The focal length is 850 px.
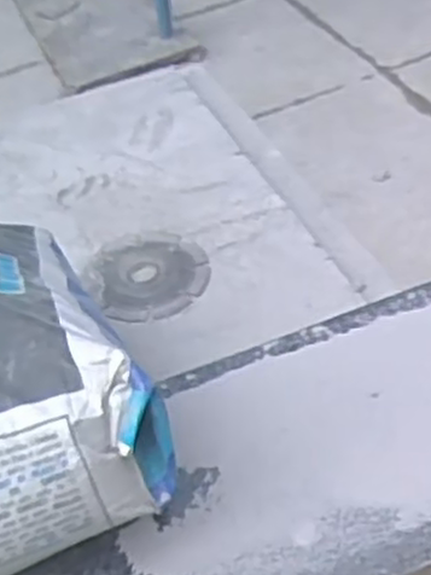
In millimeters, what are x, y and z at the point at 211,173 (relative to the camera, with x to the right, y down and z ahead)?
(-3, -106, 808)

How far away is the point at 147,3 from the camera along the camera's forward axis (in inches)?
100.30

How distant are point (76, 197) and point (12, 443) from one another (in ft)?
1.284

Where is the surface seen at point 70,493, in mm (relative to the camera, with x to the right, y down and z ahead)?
(-75, 107, 437)

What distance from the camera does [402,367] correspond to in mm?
603

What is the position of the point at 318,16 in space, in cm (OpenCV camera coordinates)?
(28.8, -75.7, 247.3)

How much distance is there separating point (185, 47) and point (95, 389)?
2.034 m

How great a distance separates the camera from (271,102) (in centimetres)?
215.1

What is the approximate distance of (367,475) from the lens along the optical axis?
21.24 inches

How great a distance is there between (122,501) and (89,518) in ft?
0.064

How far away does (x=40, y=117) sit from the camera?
0.882 metres

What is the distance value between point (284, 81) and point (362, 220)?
1.781ft

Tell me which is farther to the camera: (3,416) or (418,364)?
(418,364)

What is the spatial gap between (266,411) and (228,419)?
2.7 centimetres

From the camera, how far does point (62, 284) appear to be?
0.540 meters

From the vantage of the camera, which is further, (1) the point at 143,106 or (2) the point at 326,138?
(2) the point at 326,138

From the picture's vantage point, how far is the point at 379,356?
0.612m

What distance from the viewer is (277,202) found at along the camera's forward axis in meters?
0.775

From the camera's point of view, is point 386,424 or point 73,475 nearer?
point 73,475

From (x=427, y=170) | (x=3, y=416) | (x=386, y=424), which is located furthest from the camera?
(x=427, y=170)

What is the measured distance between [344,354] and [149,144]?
0.335 metres

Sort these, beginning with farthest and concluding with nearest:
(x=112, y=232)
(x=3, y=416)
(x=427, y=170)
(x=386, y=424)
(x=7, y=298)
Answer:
(x=427, y=170) > (x=112, y=232) > (x=386, y=424) > (x=7, y=298) > (x=3, y=416)

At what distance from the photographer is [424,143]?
2.034m
